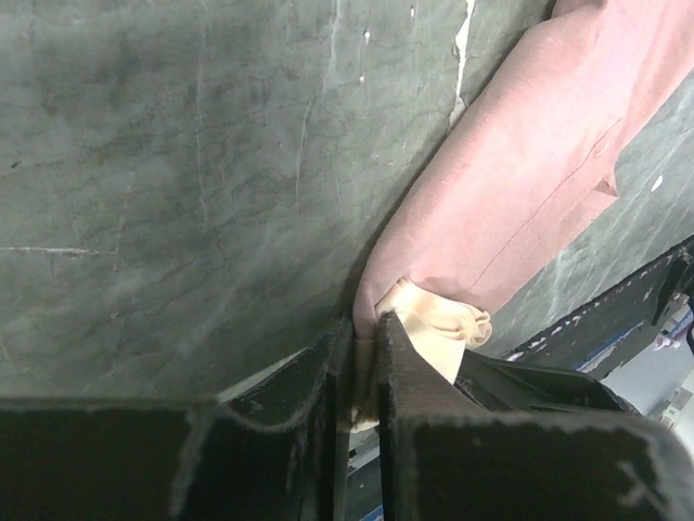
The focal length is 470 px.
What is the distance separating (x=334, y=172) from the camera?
0.396ft

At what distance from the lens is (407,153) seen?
0.132 meters

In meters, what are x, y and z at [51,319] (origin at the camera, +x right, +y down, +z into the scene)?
(-0.060, 0.012, 0.100)

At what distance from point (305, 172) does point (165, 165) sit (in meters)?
0.032

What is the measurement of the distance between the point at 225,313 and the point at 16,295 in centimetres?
4.4

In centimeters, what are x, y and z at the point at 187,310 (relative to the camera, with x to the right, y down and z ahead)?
(-3.9, 1.2, 11.7)

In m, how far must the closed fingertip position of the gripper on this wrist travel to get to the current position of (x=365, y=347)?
0.012

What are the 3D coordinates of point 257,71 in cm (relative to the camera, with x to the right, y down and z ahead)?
(-1.8, -3.8, 9.7)

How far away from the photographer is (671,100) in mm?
208

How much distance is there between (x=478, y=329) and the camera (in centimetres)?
17.1

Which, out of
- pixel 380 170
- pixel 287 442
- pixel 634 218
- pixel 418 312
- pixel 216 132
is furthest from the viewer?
pixel 634 218

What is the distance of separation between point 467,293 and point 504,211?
0.035 metres

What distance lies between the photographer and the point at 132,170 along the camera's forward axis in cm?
9.4

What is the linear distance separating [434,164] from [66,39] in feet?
0.305

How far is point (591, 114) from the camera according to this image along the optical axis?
16.5 centimetres

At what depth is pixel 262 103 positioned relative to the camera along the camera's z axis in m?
0.101

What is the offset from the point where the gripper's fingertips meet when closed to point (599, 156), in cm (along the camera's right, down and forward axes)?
(9.7, -6.1, 3.6)

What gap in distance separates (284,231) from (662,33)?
0.164 meters

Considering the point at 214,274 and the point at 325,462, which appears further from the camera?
the point at 214,274

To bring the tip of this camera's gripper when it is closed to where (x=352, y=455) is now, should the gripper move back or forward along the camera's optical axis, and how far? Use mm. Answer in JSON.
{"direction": "forward", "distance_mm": 51}

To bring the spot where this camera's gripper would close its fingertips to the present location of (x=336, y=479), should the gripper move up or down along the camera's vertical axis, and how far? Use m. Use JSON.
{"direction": "down", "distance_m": 0.022}

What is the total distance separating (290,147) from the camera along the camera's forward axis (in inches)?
4.33

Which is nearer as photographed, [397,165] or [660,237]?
[397,165]

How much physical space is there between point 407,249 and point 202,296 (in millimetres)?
61

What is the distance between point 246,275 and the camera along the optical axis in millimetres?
122

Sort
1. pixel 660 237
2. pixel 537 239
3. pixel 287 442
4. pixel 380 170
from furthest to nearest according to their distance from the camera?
pixel 660 237
pixel 537 239
pixel 380 170
pixel 287 442
